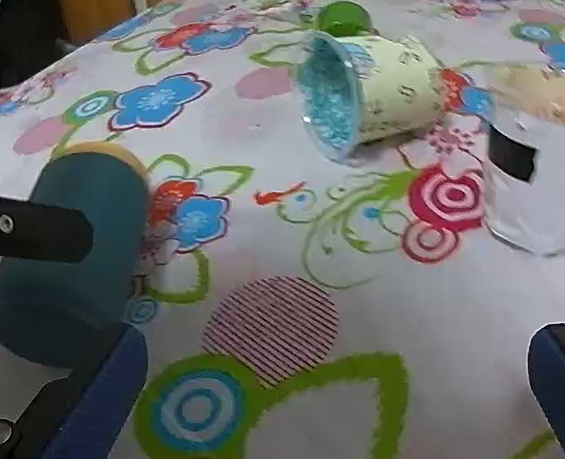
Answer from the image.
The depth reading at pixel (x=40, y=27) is 97 cm.
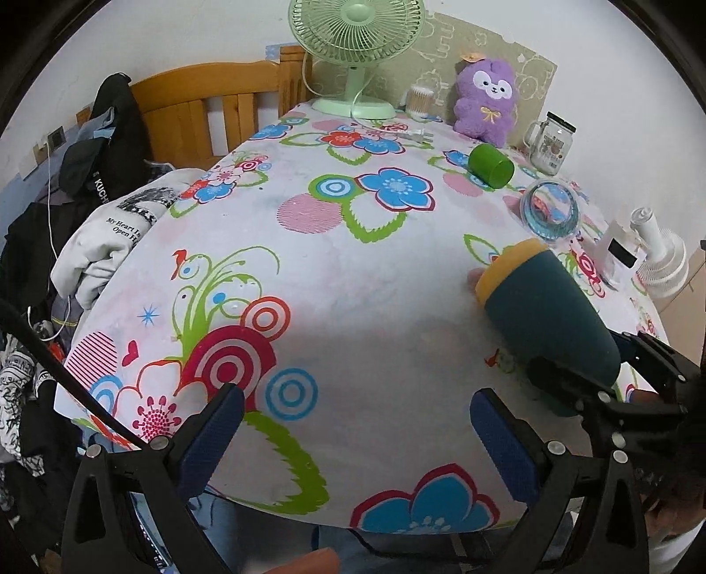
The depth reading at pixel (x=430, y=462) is 12 cm.
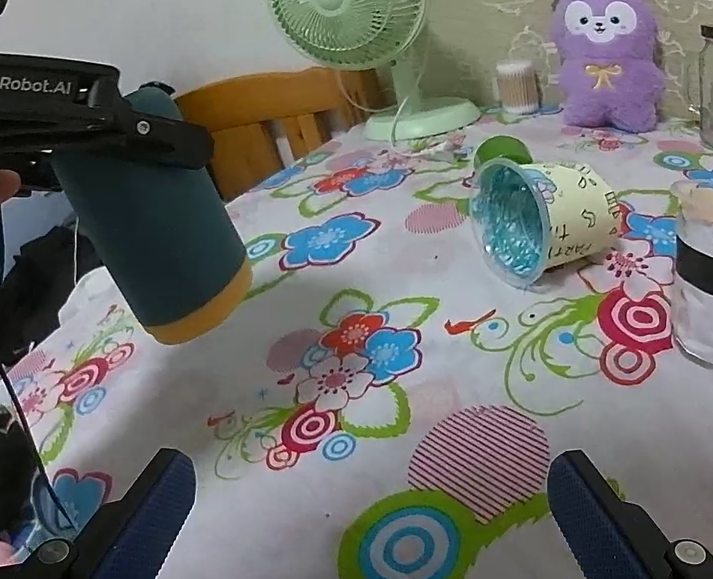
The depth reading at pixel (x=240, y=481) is 20 cm.
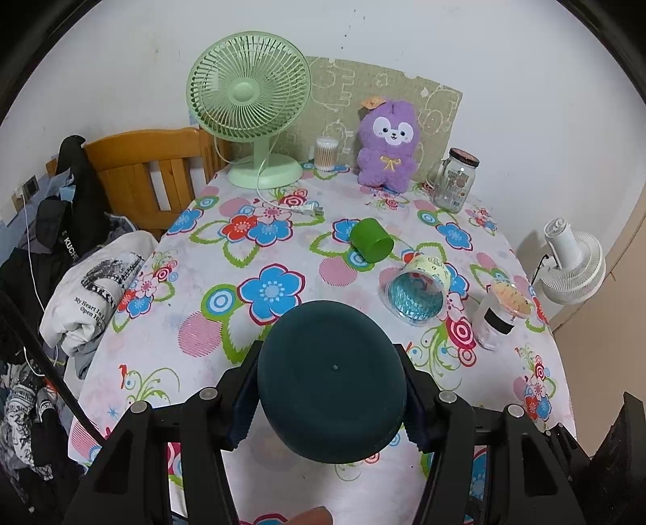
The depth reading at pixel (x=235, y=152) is 57 cm.
